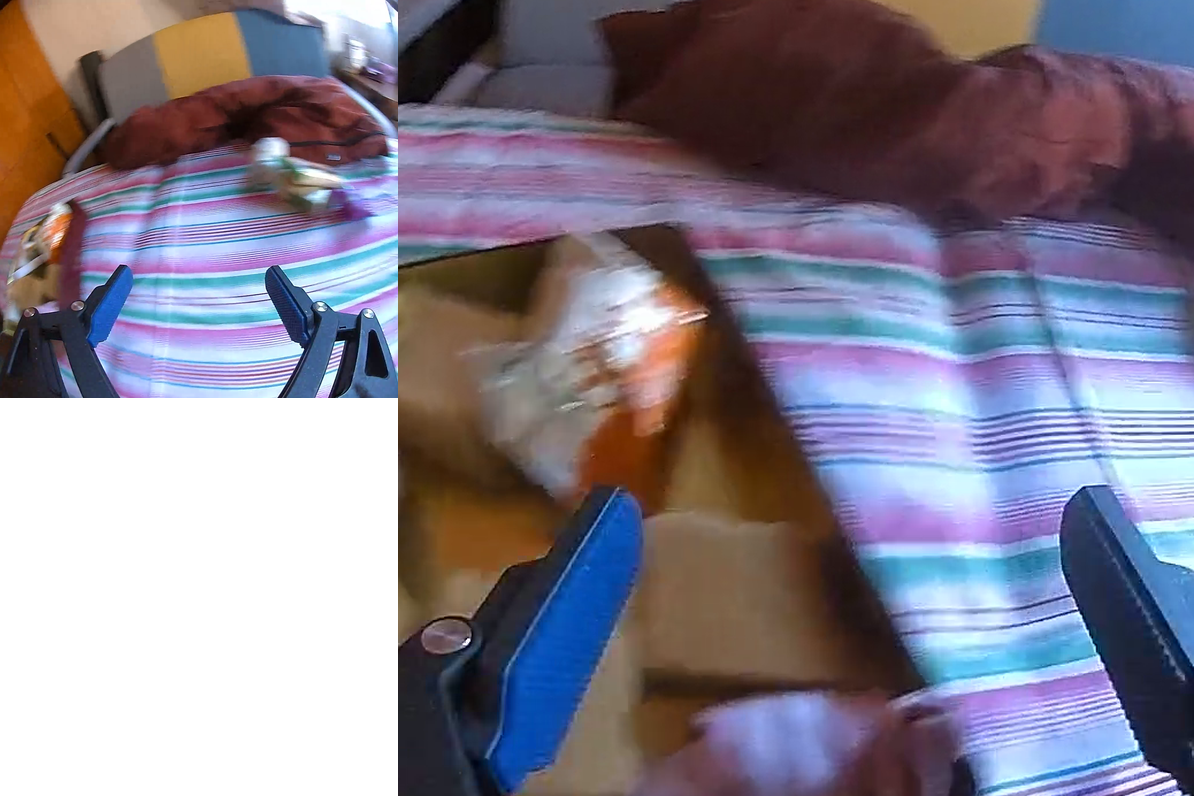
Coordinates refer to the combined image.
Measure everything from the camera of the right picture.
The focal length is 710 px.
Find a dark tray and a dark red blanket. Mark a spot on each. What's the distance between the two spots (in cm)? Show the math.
Dark tray: pixel (857, 600), depth ≈ 20.7 cm
Dark red blanket: pixel (982, 120), depth ≈ 38.7 cm
Offset in the image plane ≈ 20.8 cm
Depth offset = 38.7 − 20.7 = 18.0 cm
Straight-line distance = √(offset in the image plane² + depth offset²) = √(20.8² + 18.0²) = 27.5 cm
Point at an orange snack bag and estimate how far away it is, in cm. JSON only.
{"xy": [627, 369], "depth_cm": 23.4}
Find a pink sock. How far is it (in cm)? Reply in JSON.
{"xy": [800, 749], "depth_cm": 16.9}
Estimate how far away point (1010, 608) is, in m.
0.27
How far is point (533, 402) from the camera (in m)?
0.22
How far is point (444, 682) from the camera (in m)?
0.06
